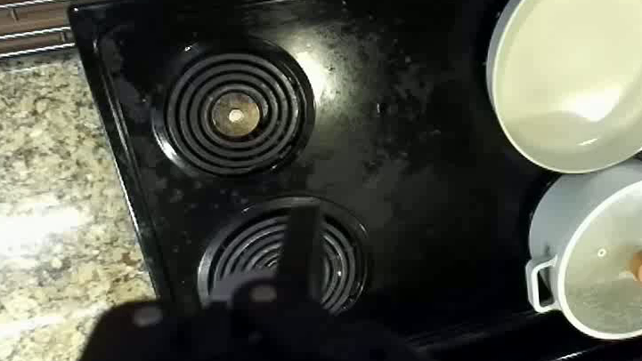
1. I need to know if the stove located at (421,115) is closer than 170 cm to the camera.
Yes
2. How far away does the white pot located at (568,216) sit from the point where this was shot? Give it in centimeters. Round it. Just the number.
83
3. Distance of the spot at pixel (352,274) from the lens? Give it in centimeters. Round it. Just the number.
90
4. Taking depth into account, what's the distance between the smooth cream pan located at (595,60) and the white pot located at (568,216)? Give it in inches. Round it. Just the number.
8
